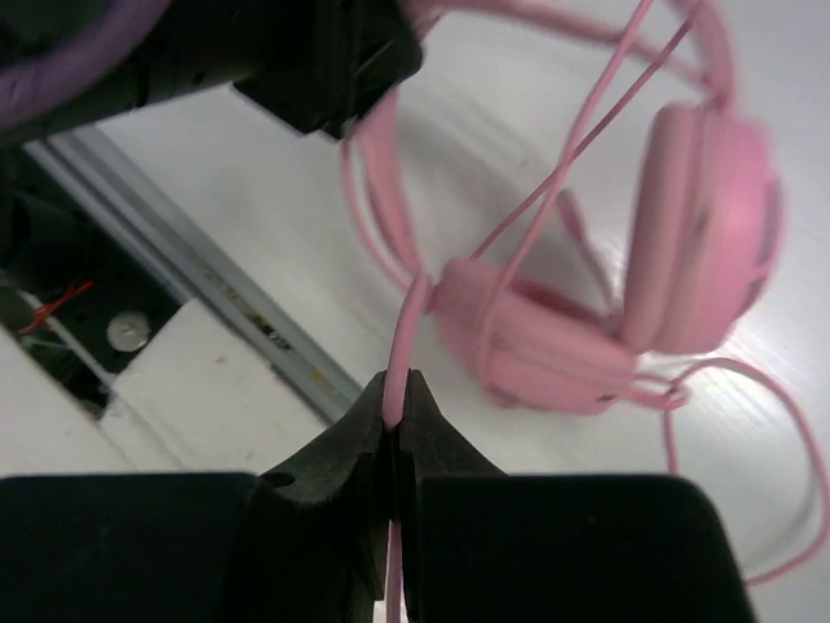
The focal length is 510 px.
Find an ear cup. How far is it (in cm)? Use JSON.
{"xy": [707, 214], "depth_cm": 17.8}
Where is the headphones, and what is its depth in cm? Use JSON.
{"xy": [540, 351], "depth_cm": 21.9}
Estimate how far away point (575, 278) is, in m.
0.345
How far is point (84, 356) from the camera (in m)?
0.369
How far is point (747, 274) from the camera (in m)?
0.183
